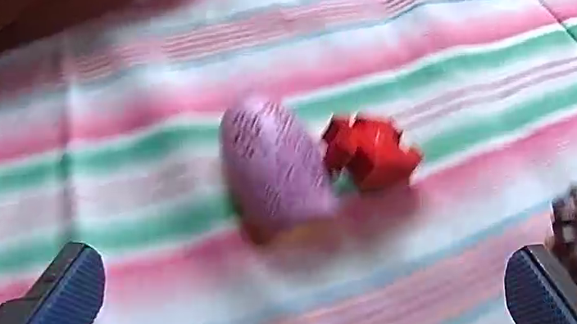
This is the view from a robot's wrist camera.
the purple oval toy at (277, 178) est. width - 4.4 centimetres
